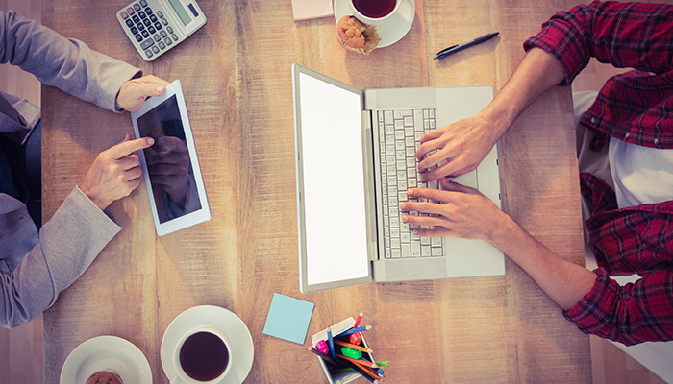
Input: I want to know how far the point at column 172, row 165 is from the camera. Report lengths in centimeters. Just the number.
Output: 81.4
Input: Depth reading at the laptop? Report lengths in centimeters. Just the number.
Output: 83.9
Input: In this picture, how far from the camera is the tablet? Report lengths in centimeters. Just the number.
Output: 81.4
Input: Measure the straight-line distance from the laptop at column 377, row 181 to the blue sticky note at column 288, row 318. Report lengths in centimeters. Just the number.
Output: 30.1
